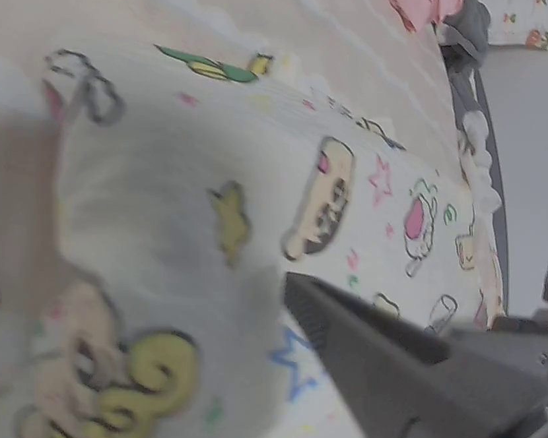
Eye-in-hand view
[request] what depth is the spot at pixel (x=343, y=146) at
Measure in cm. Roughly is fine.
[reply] Around 14 cm.
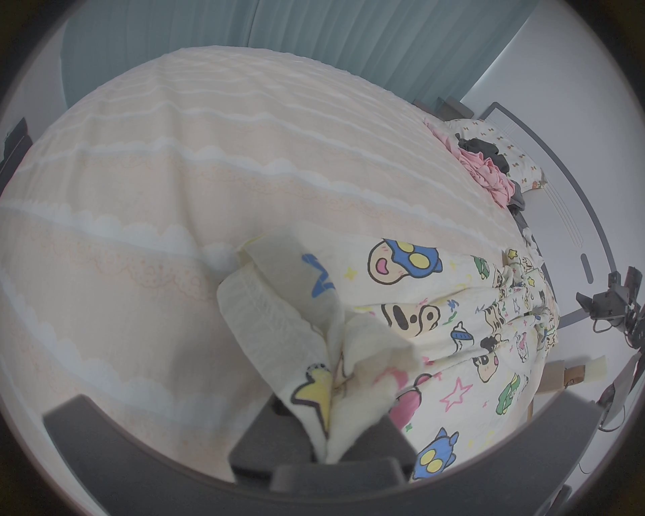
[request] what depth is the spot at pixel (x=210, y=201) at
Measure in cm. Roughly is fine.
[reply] Around 9 cm.
